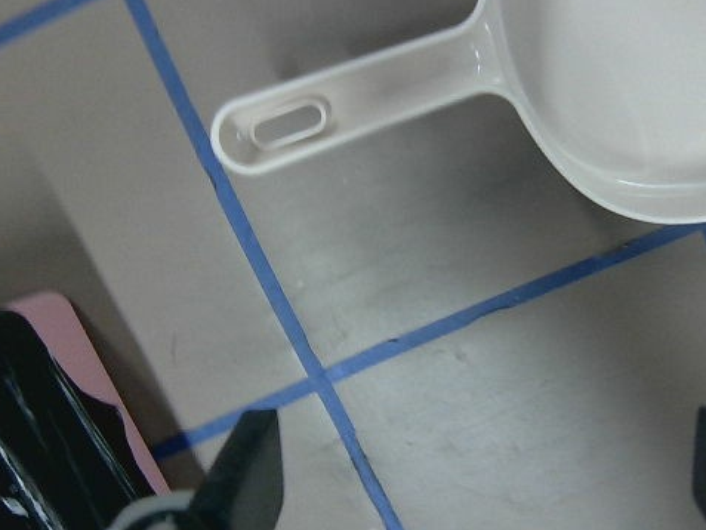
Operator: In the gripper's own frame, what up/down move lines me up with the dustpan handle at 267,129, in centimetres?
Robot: 5.8 cm up
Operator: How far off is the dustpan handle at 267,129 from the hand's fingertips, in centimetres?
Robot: approx 19.2 cm
